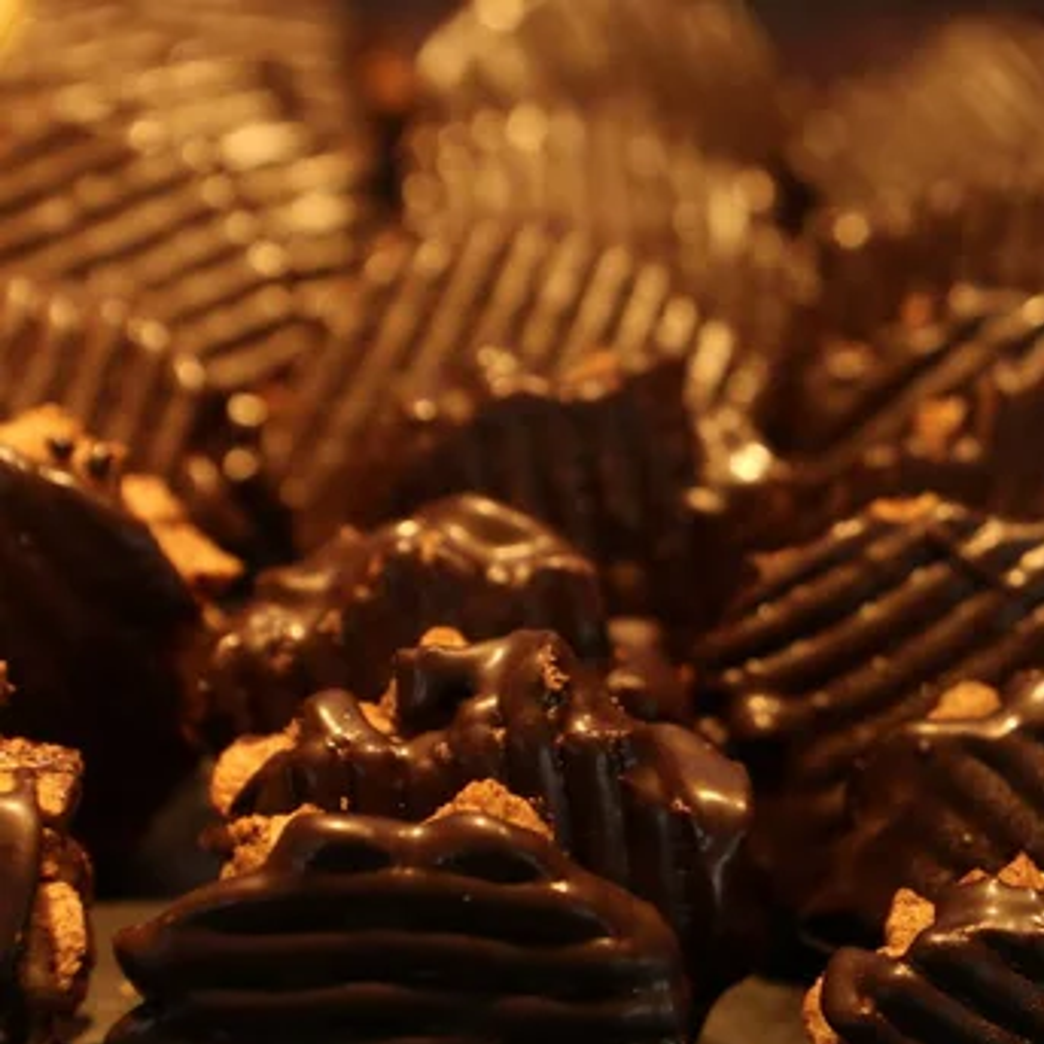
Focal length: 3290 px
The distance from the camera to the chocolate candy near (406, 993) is 24 cm.
